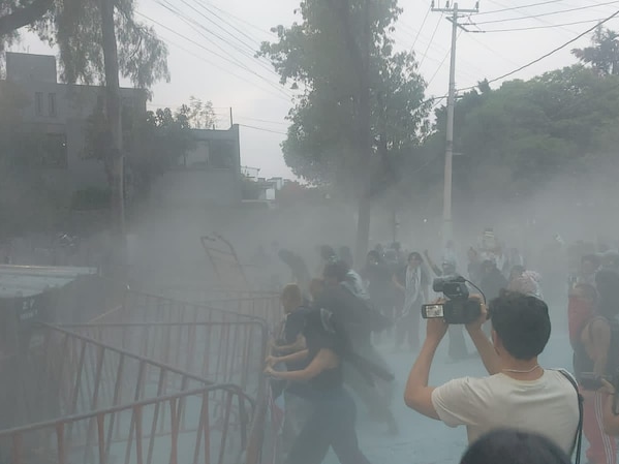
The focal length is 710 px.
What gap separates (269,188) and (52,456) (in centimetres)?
5635

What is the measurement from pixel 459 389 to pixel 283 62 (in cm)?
2059

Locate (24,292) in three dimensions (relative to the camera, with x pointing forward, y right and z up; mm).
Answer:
(5553, -2190, -468)

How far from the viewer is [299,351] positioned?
530cm

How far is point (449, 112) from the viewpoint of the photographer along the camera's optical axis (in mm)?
22359

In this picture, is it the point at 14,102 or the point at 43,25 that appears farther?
the point at 14,102

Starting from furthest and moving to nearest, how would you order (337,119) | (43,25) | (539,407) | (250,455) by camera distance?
1. (337,119)
2. (43,25)
3. (250,455)
4. (539,407)

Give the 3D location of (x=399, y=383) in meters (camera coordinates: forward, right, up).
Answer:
(8.54, 1.08, -1.82)

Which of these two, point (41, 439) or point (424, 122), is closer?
point (41, 439)

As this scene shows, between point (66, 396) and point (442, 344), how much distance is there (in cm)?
635

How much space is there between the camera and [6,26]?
595 inches

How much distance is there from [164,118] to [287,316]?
2733cm

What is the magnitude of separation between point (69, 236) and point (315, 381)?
72.4 feet

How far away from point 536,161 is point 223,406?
29103 mm

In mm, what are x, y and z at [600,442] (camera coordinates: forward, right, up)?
(5098, 2100, -1519)

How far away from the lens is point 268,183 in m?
63.7

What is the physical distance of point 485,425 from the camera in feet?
8.34

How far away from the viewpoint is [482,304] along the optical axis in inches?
115

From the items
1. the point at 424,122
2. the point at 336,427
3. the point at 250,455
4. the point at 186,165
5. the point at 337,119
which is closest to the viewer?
the point at 250,455

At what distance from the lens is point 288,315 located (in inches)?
211

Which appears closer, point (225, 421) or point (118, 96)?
point (225, 421)

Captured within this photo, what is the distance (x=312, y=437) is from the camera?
4806mm

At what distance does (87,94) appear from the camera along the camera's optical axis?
56.9 feet
